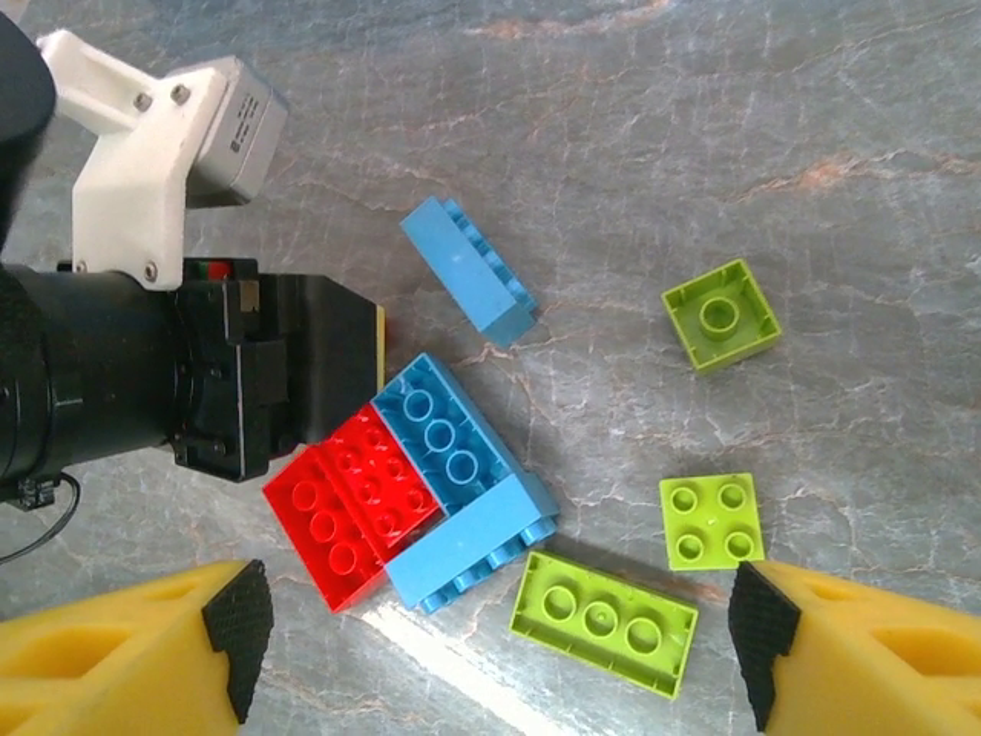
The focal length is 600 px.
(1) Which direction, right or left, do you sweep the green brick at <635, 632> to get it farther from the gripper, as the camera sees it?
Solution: right
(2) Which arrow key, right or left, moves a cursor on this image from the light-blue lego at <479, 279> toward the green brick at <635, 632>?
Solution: right
